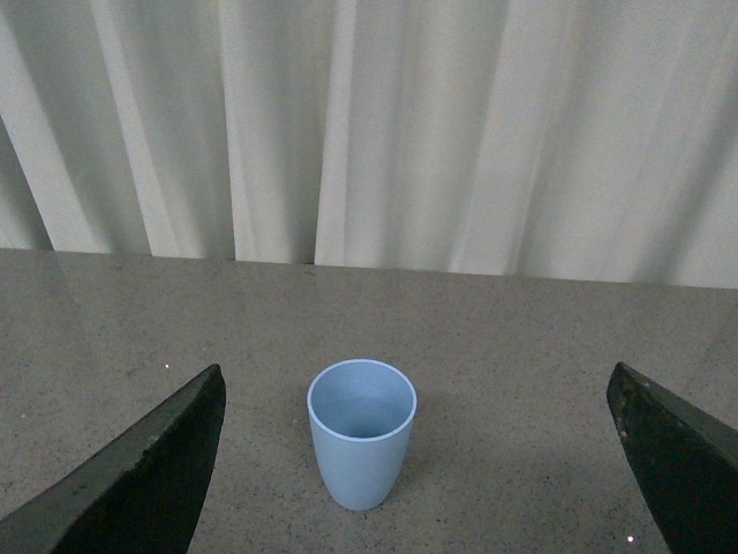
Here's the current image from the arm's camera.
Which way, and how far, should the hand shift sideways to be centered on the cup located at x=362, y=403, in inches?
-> 0.5 inches to the left.
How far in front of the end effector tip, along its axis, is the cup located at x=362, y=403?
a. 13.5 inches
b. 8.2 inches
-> b
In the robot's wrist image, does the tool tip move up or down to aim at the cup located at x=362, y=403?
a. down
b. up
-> a
